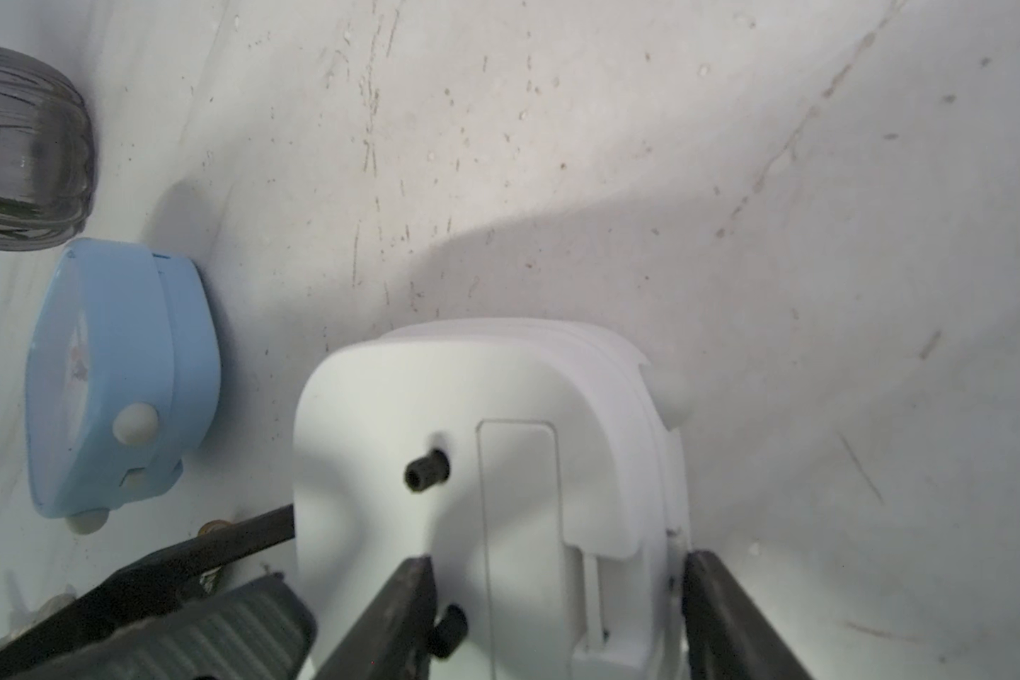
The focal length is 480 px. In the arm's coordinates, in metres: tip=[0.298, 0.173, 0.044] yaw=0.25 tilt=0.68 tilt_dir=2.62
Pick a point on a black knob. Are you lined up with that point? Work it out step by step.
Black knob: at (425, 472)
Where the gripper would land if it went straight down: (557, 580)
Error right in the picture ~ -0.018 m
Error up in the picture ~ 0.021 m
Picture right, in the arm's axes = (cos(yaw), sin(yaw)) = (cos(0.25), sin(0.25)) = (0.969, 0.247)
Picture up, in the arm's axes = (-sin(yaw), cos(yaw)) = (-0.247, 0.969)
Move = error right * picture right + error up * picture up = -0.018 * (0.969, 0.247) + 0.021 * (-0.247, 0.969) = (-0.023, 0.016) m
New position = tip + move = (0.298, 0.173) + (-0.023, 0.016) = (0.275, 0.189) m
Distance to move = sqrt((-0.023)**2 + 0.016**2) = 0.028 m
Lined up (within 0.02 m)? 0.028 >= 0.02, so no
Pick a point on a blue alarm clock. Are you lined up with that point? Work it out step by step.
Blue alarm clock: at (119, 380)
Where the gripper would land if it went straight down: (557, 580)
Error right in the picture ~ -0.169 m
Error up in the picture ~ 0.025 m
Picture right, in the arm's axes = (cos(yaw), sin(yaw)) = (cos(0.25), sin(0.25)) = (0.969, 0.247)
Picture up, in the arm's axes = (-sin(yaw), cos(yaw)) = (-0.247, 0.969)
Move = error right * picture right + error up * picture up = -0.169 * (0.969, 0.247) + 0.025 * (-0.247, 0.969) = (-0.170, -0.018) m
New position = tip + move = (0.298, 0.173) + (-0.170, -0.018) = (0.128, 0.155) m
Distance to move = sqrt((-0.170)**2 + (-0.018)**2) = 0.171 m
Lined up (within 0.02 m)? 0.171 >= 0.02, so no
